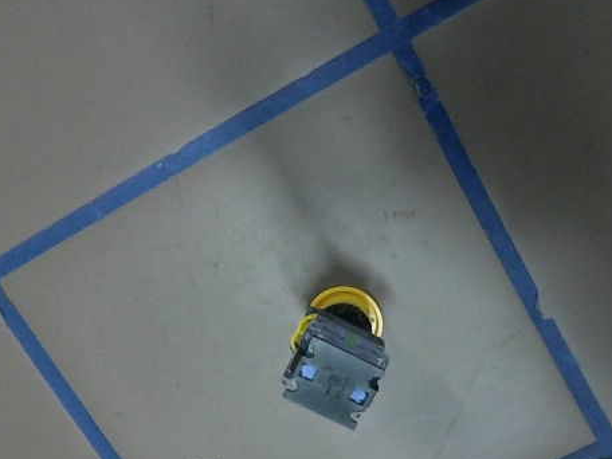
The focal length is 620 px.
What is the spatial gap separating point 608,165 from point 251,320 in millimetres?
194

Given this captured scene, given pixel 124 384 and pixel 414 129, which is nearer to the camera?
pixel 414 129

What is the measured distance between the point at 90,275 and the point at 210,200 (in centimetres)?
7.5

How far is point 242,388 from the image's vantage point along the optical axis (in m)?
0.334

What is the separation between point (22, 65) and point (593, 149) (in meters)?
0.279

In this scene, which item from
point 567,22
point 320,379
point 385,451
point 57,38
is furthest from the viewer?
point 385,451

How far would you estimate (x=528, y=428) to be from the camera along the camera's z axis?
32.0cm

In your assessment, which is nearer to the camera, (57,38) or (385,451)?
(57,38)

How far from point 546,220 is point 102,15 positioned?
0.771 ft

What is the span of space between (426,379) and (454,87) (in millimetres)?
149

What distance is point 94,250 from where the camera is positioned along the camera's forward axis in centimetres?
32.8

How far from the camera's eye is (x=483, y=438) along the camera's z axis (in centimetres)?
32.4

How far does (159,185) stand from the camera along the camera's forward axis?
0.319 meters

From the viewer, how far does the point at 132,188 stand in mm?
321

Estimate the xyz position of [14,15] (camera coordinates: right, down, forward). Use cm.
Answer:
(-13.8, -10.1, 31.1)

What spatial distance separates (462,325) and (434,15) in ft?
0.500

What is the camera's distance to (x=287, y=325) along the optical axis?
0.325 metres

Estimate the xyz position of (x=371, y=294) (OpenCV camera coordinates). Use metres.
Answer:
(0.033, 0.033, 0.316)

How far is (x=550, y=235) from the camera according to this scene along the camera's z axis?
0.987ft

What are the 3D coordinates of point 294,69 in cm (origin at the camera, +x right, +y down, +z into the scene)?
(-0.5, -7.6, 30.1)

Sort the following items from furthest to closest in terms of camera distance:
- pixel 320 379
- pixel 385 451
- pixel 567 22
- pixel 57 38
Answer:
pixel 385 451 → pixel 57 38 → pixel 567 22 → pixel 320 379

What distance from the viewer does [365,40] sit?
0.967 feet

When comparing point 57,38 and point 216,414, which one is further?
point 216,414
